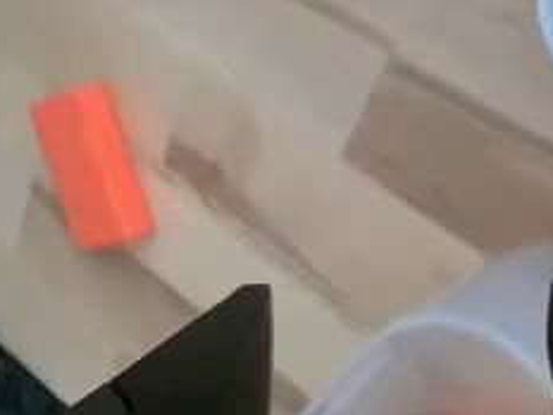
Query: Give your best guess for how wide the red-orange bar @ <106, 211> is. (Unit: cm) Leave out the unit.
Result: 3.1
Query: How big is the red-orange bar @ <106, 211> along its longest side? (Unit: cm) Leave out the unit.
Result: 6.1
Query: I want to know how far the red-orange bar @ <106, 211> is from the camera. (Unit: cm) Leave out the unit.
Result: 29.2
